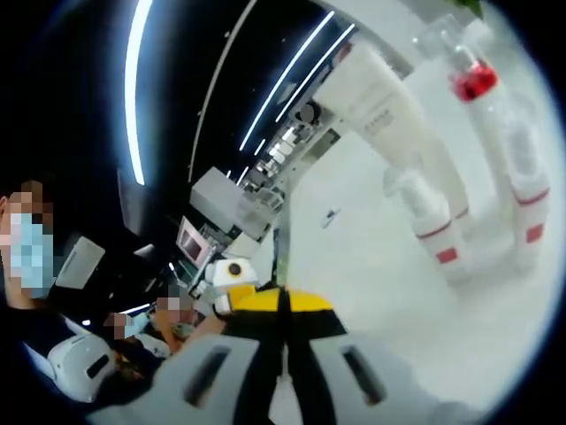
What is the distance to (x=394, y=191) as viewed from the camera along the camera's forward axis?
89 mm

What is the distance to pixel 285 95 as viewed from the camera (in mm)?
4563

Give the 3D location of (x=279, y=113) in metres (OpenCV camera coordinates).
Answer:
(-0.065, -2.790, 4.910)

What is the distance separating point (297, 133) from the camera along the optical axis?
4987 millimetres

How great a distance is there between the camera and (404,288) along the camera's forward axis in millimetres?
151

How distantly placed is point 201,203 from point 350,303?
5.387 m

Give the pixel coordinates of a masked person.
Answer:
(35, 257)

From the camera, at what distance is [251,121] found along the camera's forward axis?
184.66 inches

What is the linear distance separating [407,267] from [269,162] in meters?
5.344

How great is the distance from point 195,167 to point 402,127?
5.137m

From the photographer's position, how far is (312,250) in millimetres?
412

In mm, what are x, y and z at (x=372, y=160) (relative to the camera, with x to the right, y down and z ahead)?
(235, -127, 430)

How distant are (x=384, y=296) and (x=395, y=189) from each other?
14.5cm

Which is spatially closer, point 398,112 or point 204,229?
point 398,112

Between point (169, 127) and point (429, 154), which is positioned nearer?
point (429, 154)

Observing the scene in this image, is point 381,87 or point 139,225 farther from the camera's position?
point 139,225

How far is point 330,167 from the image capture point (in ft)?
2.533

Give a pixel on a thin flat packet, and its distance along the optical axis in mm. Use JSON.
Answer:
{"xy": [331, 217], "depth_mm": 443}

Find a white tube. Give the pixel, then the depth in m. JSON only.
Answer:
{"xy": [389, 115], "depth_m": 0.094}

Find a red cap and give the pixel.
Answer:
(478,85)

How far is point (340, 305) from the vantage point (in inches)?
8.57
